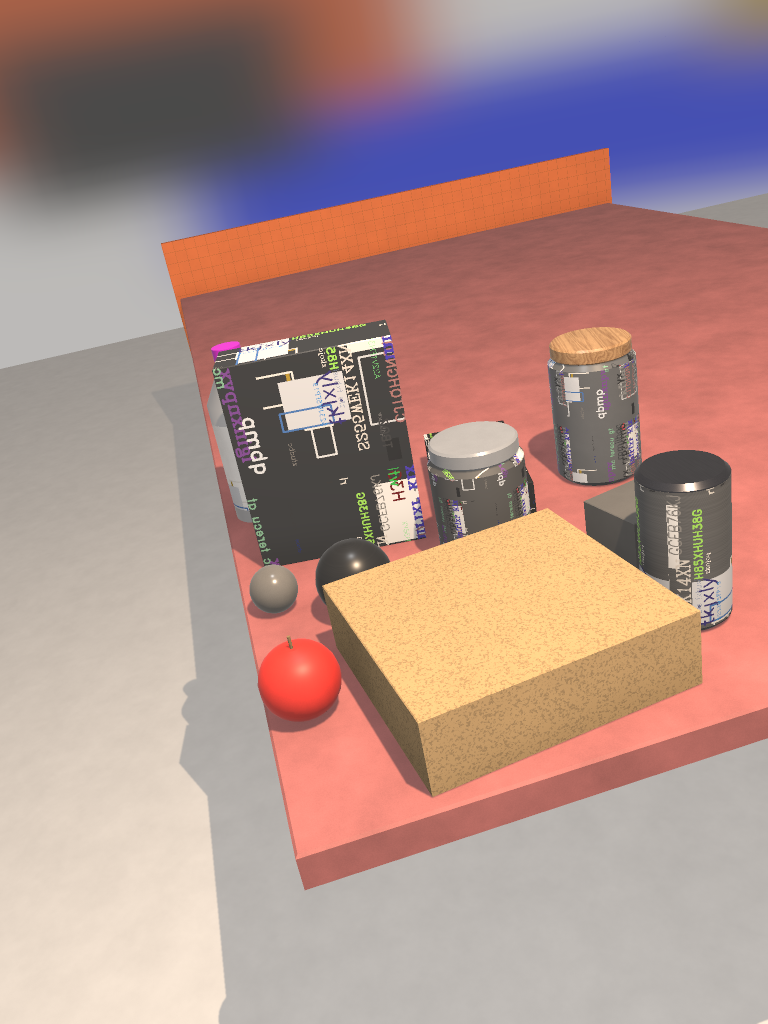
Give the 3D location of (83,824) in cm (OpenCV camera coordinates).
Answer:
(-51.4, 53.5, 152.8)

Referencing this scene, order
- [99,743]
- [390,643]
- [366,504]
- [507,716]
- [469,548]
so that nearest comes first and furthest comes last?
[507,716]
[390,643]
[469,548]
[366,504]
[99,743]

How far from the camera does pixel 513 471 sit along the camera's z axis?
29.53 inches

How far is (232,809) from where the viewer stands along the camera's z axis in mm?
1497

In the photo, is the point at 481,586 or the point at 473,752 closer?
the point at 473,752

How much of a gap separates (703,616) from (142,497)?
7.904 feet

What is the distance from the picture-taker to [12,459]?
3.430 metres

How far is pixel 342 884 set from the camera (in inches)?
51.78

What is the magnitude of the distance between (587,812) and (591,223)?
1474 mm

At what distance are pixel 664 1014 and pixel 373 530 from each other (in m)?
0.700

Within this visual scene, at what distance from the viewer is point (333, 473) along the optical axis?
833 millimetres

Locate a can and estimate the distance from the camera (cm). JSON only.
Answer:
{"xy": [687, 528], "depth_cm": 62.1}

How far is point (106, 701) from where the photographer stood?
1849 millimetres

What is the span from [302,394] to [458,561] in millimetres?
220

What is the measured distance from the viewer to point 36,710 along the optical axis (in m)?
1.864

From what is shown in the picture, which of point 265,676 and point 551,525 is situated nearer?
point 265,676

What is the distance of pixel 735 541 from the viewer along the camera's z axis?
2.509 feet

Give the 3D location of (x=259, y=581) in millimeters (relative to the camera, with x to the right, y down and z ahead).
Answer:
(-107, 60, 770)
